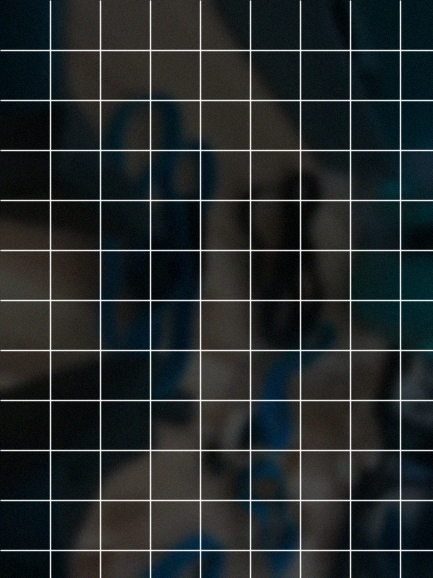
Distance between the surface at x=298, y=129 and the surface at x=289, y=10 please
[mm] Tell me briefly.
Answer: Estimated: 120 millimeters.
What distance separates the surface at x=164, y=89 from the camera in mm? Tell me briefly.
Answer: Somewhere near 222 millimeters.
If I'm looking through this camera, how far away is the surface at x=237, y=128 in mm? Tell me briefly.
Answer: Roughly 274 millimeters from the viewpoint.
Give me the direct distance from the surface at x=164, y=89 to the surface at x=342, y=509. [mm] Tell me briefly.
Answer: It's about 550 millimeters.
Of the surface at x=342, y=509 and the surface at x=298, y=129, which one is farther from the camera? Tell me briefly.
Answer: The surface at x=342, y=509 is the more distant one.
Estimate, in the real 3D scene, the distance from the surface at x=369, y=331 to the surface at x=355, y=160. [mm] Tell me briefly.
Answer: ~264 millimeters
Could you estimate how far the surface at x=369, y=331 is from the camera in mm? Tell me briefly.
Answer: Close to 514 millimeters.
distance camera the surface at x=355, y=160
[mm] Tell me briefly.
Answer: I'd estimate 323 millimeters.
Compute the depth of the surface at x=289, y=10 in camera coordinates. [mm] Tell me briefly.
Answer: Approximately 215 millimeters.
